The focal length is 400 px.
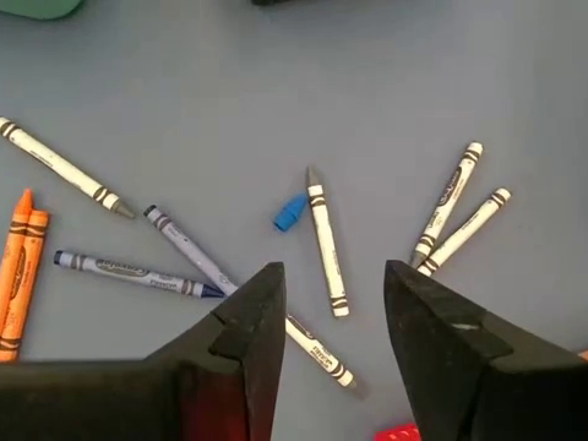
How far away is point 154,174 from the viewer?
230 millimetres

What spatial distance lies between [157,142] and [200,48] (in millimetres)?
63

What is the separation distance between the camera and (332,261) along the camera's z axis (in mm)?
232

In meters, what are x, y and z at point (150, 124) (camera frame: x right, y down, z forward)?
(-0.084, -0.056, 0.231)

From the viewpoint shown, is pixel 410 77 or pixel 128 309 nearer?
pixel 128 309

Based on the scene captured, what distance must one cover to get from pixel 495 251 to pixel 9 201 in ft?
0.945

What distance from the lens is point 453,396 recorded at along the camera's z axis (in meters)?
0.069

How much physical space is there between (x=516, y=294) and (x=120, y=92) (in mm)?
271

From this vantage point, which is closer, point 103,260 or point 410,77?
point 103,260

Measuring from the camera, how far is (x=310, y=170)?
23.9cm

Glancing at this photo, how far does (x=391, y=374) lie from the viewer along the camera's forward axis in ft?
0.778

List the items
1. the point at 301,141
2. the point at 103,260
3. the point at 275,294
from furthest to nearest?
the point at 301,141 > the point at 103,260 > the point at 275,294

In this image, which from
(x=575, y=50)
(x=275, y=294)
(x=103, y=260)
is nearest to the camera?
(x=275, y=294)

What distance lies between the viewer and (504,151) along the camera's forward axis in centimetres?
25.6

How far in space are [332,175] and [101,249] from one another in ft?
0.458

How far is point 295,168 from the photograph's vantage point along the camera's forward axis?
0.786 feet

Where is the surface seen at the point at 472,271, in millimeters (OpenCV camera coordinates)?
(111, 32, 247)

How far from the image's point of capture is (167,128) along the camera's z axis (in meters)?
0.232

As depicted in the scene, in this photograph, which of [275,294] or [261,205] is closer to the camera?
[275,294]

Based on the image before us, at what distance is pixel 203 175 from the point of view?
23.3 centimetres

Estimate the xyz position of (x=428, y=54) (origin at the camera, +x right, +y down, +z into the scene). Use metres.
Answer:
(0.086, -0.107, 0.255)

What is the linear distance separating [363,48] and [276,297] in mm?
213

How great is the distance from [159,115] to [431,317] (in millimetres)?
205
